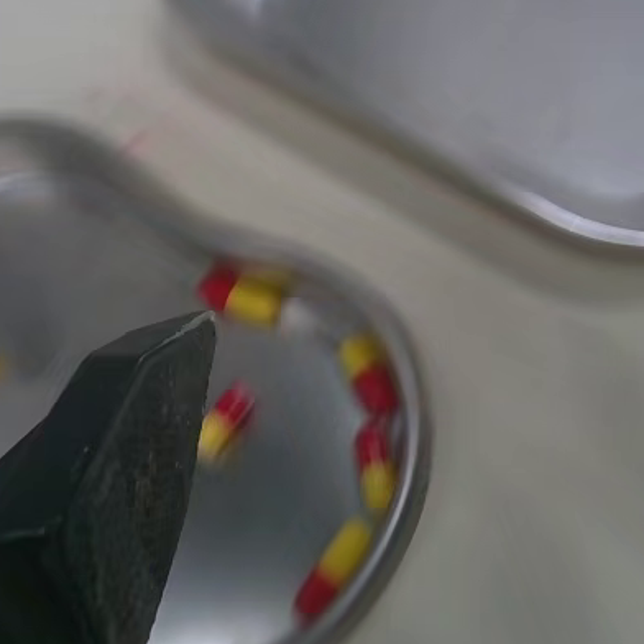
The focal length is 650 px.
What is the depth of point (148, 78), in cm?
22.2
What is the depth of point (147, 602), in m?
0.070
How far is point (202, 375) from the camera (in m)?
0.094
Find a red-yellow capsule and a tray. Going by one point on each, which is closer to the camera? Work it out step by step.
Red-yellow capsule: pixel (344, 557), depth ≈ 14.0 cm
Tray: pixel (570, 9), depth ≈ 23.4 cm
Comparison: 14.0 < 23.4
Answer: red-yellow capsule
